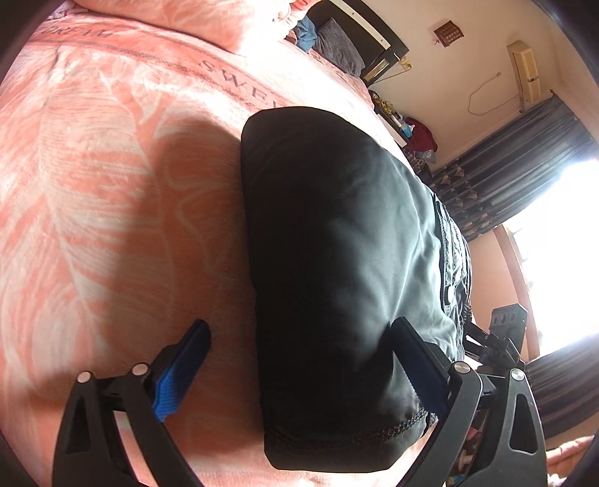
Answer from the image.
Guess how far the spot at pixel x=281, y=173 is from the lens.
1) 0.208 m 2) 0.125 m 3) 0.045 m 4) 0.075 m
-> 2) 0.125 m
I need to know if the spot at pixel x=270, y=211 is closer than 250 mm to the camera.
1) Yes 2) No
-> 1) Yes
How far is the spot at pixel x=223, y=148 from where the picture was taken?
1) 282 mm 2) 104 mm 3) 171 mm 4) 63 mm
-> 3) 171 mm
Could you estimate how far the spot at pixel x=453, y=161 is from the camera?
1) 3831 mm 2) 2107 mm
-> 2) 2107 mm
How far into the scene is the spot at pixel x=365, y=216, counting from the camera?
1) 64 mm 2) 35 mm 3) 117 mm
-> 3) 117 mm
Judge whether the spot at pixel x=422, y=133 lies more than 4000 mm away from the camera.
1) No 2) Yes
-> 1) No
